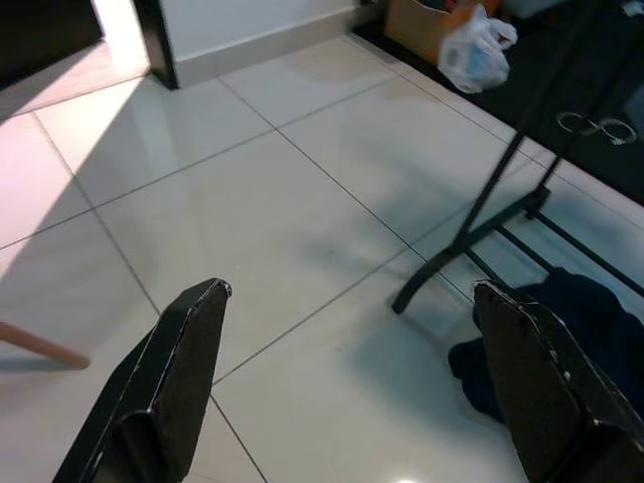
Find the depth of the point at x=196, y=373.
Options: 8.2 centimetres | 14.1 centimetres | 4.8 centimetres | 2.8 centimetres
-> 8.2 centimetres
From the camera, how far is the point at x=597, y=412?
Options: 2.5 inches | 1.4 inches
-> 2.5 inches
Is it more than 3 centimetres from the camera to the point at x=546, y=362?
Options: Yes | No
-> Yes
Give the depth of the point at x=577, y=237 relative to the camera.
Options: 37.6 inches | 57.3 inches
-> 37.6 inches
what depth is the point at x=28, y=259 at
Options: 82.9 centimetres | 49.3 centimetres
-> 82.9 centimetres
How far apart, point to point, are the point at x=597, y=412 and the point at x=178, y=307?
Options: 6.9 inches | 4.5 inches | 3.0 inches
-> 3.0 inches
